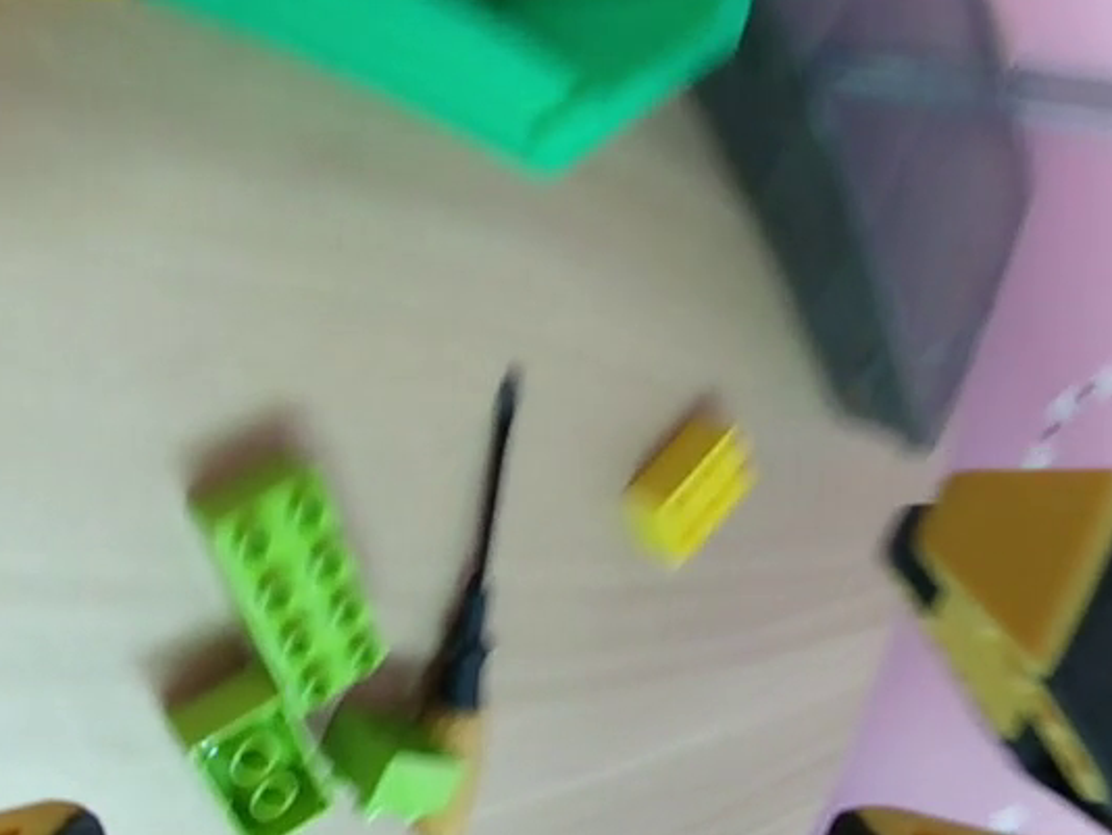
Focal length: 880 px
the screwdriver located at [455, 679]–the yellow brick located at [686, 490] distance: 4.3 inches
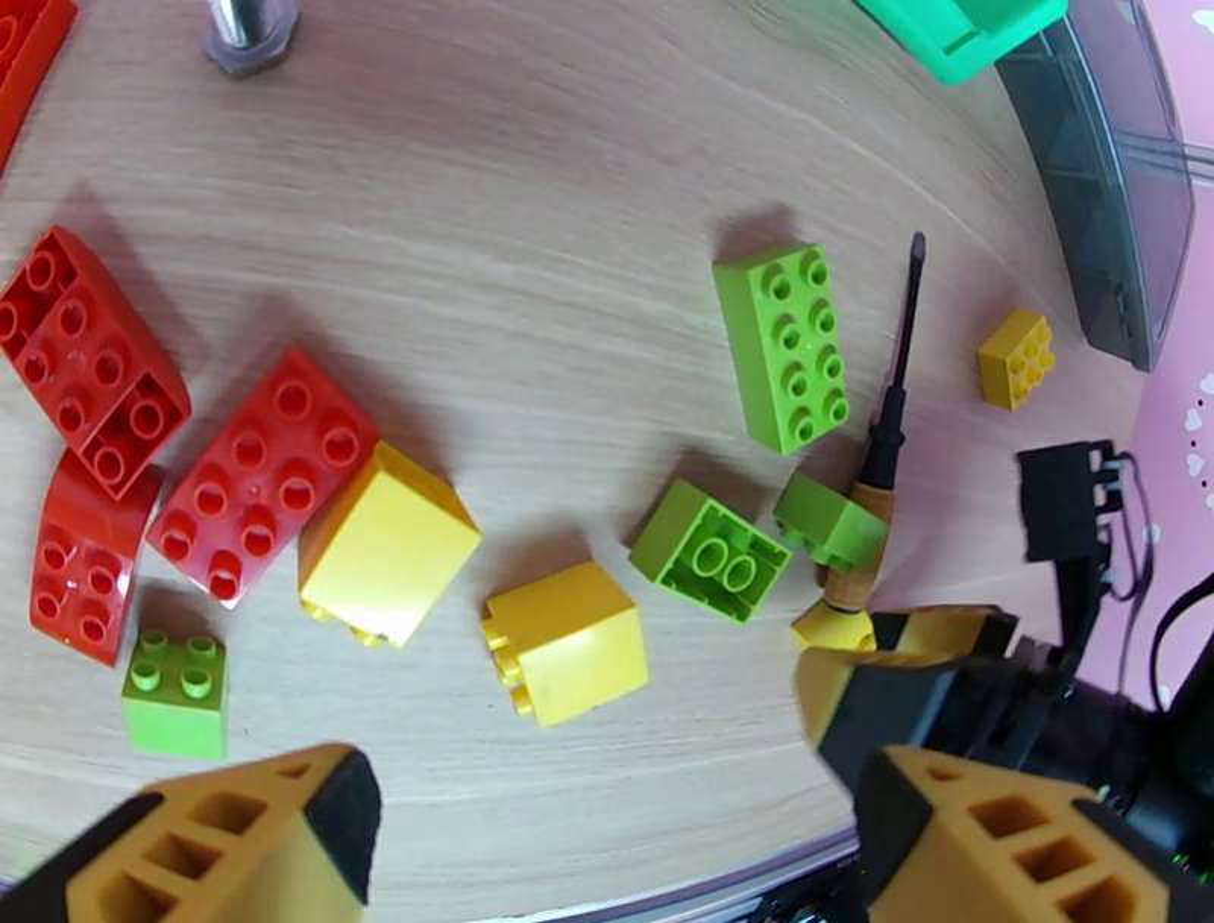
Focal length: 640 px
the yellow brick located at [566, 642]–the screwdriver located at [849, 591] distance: 5.2 inches
